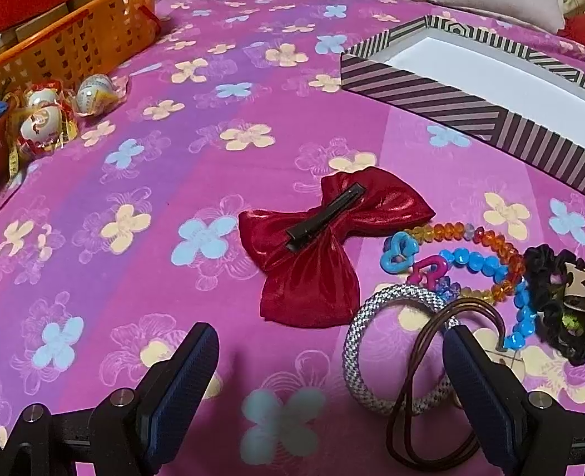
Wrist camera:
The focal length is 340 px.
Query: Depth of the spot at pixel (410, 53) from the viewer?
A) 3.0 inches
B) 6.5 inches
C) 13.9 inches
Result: C) 13.9 inches
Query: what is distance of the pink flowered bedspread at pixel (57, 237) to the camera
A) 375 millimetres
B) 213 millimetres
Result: B) 213 millimetres
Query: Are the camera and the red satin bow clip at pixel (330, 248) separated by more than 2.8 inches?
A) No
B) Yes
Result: B) Yes
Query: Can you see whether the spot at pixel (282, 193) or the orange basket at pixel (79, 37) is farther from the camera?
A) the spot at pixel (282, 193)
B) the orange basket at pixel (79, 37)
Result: B) the orange basket at pixel (79, 37)
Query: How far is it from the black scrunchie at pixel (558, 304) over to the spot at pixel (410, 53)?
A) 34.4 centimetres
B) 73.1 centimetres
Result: A) 34.4 centimetres
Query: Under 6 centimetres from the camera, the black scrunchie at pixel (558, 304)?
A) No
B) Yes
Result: A) No
